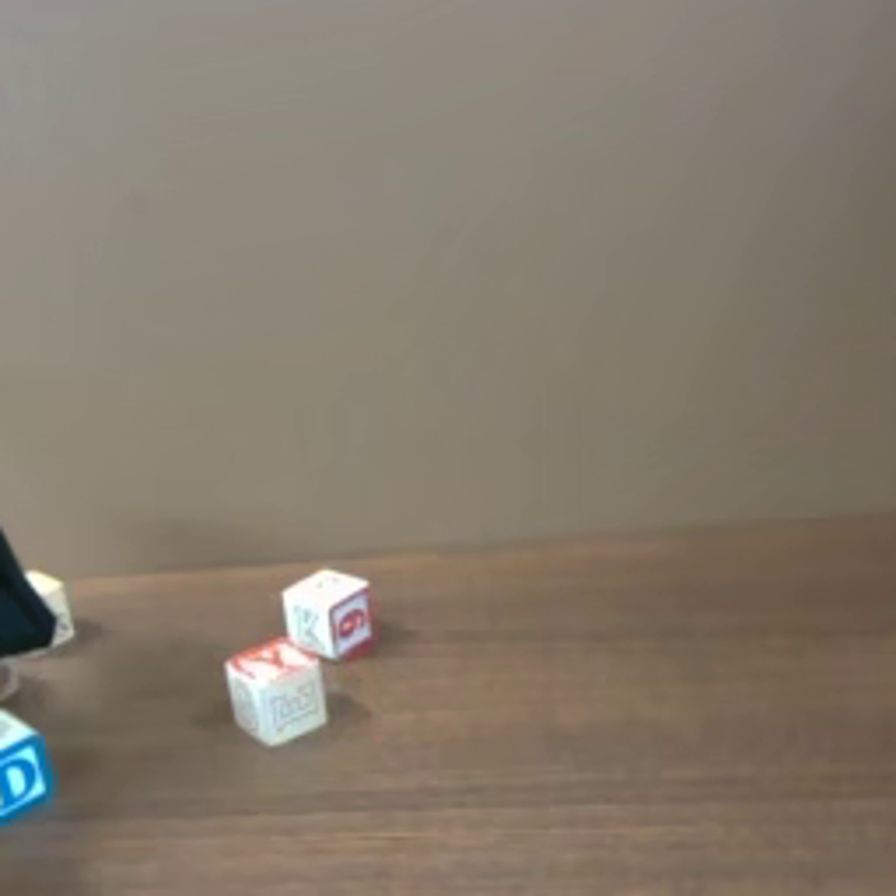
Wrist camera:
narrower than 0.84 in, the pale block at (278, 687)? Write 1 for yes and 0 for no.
0

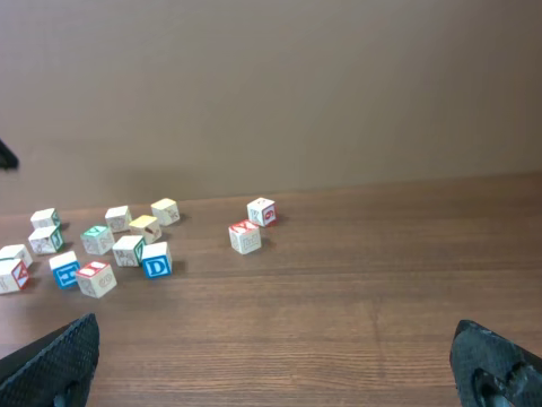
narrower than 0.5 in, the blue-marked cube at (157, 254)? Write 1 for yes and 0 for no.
0

